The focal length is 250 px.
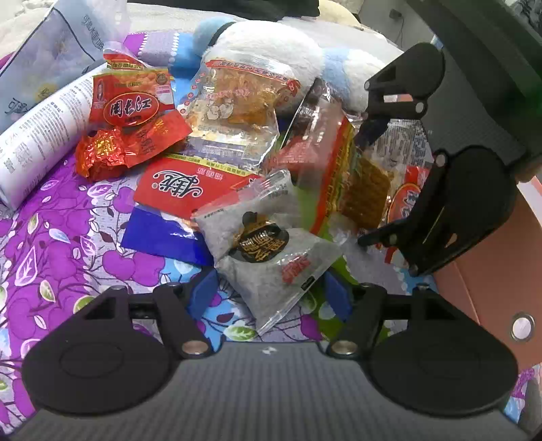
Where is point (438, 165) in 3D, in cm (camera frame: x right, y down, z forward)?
(8.5, -2.4, 10.6)

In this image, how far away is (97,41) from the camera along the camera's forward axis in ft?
0.532

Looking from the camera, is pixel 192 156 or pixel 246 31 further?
pixel 246 31

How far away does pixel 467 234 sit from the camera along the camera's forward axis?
0.292 feet

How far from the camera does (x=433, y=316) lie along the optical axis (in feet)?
0.243

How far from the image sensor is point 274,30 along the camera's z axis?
22.1 cm

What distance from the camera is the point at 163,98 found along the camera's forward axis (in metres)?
0.210

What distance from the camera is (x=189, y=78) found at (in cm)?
27.8

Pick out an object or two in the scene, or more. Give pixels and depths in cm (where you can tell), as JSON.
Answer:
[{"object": "white tube", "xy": [37, 135]}, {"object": "blue packet", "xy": [159, 233], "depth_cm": 16.0}, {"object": "pink box", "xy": [491, 271]}, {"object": "flat red pack", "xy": [190, 183], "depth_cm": 18.2}, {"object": "grey-white packet", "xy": [267, 251], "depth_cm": 14.8}, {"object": "purple flowered quilt", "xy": [50, 244]}]

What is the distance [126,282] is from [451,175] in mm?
186

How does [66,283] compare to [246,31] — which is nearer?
[66,283]

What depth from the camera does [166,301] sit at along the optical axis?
0.274 ft

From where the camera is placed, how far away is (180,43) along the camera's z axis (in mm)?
264

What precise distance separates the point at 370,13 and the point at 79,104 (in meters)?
2.162

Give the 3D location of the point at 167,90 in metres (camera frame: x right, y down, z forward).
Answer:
(-0.100, -0.120, 0.212)

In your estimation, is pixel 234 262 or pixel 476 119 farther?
pixel 234 262

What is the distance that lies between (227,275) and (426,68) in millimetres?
171

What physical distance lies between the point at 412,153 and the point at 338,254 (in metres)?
0.149
